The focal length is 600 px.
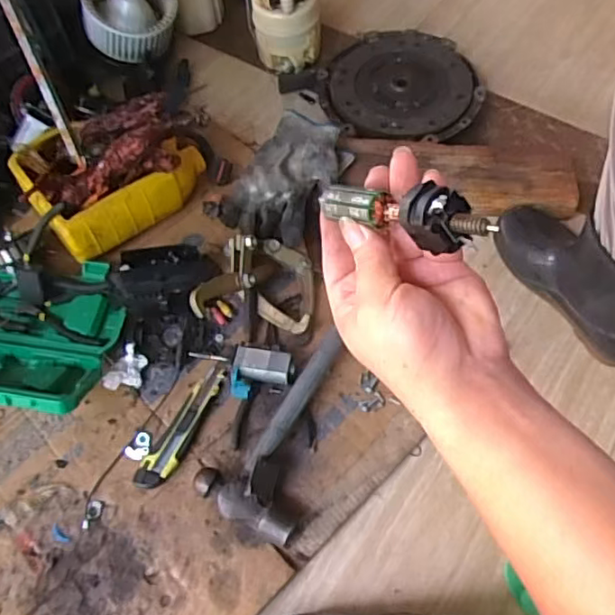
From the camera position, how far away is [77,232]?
78.5 cm

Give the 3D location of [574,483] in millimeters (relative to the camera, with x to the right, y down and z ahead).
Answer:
(119, 78, 268)

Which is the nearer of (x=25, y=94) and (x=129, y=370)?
(x=129, y=370)

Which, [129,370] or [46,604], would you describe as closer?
[46,604]

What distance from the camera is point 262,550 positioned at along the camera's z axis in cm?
65.7

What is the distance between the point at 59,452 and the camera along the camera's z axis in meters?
0.72

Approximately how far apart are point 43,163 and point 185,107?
11.01 inches

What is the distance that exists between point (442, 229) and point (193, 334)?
0.54 m

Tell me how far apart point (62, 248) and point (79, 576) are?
421 millimetres

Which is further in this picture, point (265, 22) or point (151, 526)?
point (265, 22)

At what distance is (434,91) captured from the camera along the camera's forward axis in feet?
3.04

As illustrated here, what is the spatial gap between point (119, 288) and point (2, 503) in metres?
0.28

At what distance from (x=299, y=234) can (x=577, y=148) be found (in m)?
0.45

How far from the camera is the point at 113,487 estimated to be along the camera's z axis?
2.304ft

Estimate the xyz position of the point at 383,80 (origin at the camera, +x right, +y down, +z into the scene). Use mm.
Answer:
(119, -354, 942)

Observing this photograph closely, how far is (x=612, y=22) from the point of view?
1.02 meters

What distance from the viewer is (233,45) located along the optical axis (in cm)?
110.8

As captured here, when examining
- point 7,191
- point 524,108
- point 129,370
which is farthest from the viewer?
point 524,108

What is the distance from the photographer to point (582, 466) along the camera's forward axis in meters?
0.28

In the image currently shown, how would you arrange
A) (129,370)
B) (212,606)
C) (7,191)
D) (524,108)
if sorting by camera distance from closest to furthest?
(212,606), (129,370), (7,191), (524,108)

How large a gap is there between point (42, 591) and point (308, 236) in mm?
520

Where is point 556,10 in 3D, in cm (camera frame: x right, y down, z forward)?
(43.6, -51.9, 105.3)

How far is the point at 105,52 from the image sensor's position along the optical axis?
0.98 m
